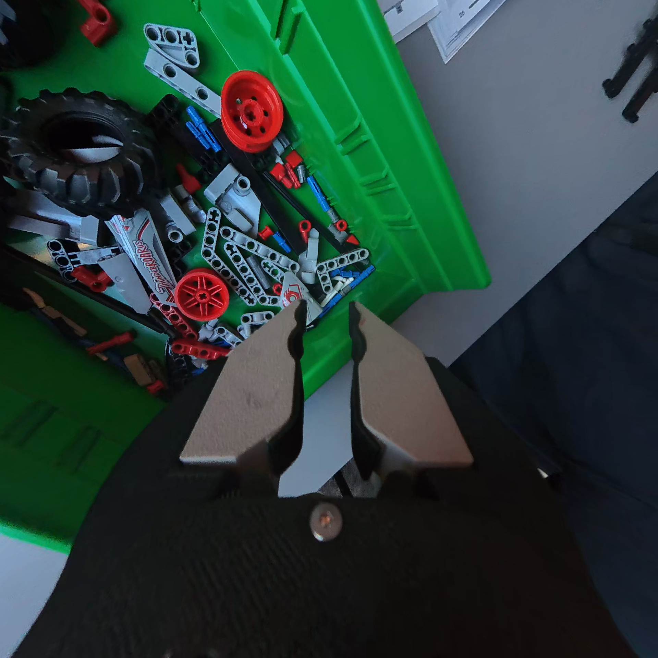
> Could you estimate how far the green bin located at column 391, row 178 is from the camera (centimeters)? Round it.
13
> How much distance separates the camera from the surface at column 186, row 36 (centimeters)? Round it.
14
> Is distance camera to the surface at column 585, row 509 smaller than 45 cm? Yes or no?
yes
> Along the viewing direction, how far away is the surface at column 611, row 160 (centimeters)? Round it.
26
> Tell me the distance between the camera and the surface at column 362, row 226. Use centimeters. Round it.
18
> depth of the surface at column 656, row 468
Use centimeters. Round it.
22
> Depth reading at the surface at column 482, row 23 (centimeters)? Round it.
19
